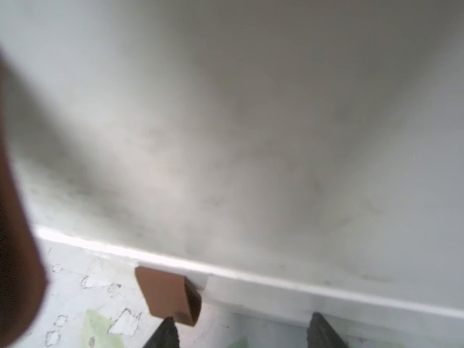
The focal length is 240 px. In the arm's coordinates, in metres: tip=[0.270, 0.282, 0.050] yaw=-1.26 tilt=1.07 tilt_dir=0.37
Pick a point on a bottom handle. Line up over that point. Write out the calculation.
Bottom handle: pixel (167, 296)
Where the gripper would land: (245, 334)
Error right in the picture ≈ -0.032 m
Error up in the picture ≈ 0.011 m
Picture right, in the arm's axes = (cos(yaw), sin(yaw)) = (cos(-1.26), sin(-1.26)) = (0.306, -0.952)
Picture up, in the arm's axes = (-sin(yaw), cos(yaw)) = (0.952, 0.306)
Move = error right × picture right + error up × picture up = -0.032 × (0.306, -0.952) + 0.011 × (0.952, 0.306) = (0.001, 0.034) m
Target = tip + move = (0.270, 0.282) + (0.001, 0.034) = (0.271, 0.316) m
Distance to move = √(0.001² + 0.034²) = 0.034 m
Lined up to begin with (within 0.02 m)? 0.034 ≥ 0.02, so no
